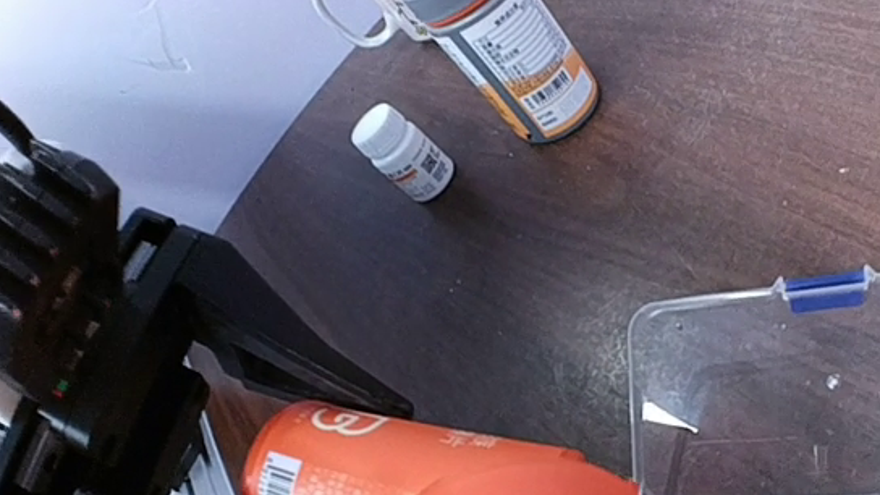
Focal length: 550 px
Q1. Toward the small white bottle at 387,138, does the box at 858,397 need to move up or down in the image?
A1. Up

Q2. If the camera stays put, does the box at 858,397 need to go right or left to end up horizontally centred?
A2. Left

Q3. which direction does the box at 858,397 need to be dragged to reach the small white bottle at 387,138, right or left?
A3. Left

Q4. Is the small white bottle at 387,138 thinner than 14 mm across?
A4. Nope

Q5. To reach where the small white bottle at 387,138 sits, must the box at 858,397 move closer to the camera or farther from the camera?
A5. Farther

